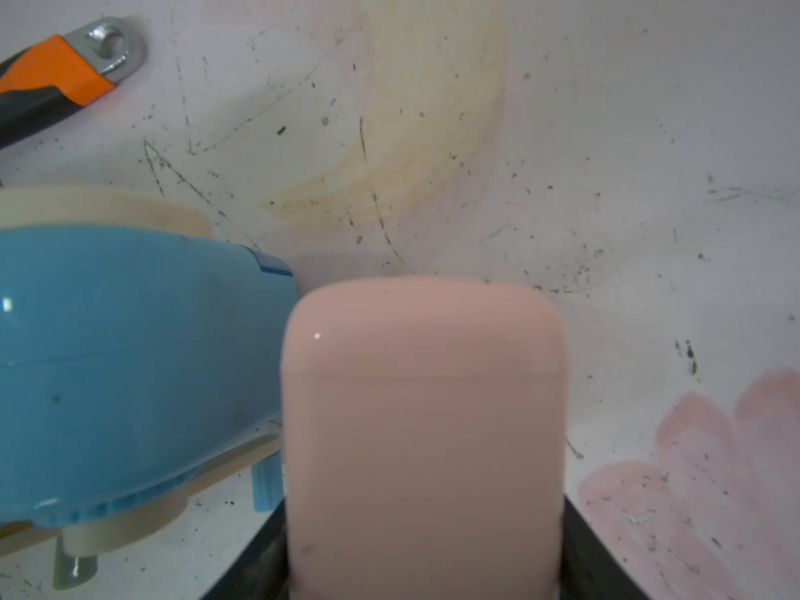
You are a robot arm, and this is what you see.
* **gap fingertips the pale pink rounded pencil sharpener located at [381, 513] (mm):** 37
